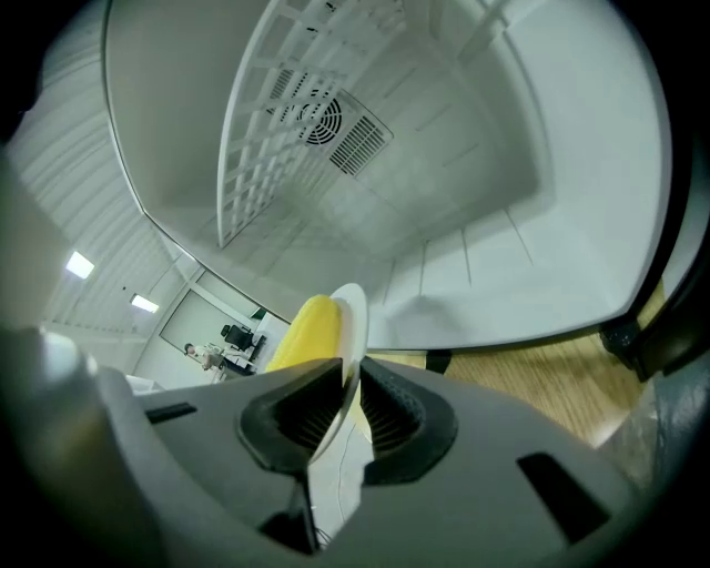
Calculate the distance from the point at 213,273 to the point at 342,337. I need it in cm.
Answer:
23.1 centimetres
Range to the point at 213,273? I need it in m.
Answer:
0.216 metres
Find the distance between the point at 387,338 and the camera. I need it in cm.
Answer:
20.8 centimetres
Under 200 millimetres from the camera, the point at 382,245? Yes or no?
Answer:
no
